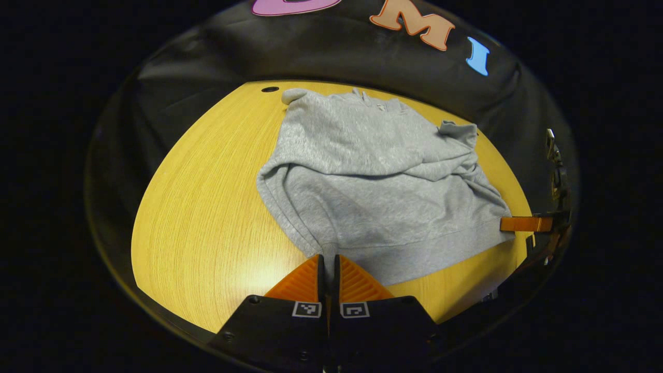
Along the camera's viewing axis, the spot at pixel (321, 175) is 199 millimetres out.
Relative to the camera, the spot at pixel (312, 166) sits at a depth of 198 millimetres.
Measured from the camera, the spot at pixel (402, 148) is 235 millimetres away.
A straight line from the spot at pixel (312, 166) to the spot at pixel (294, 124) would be 88 millimetres long.
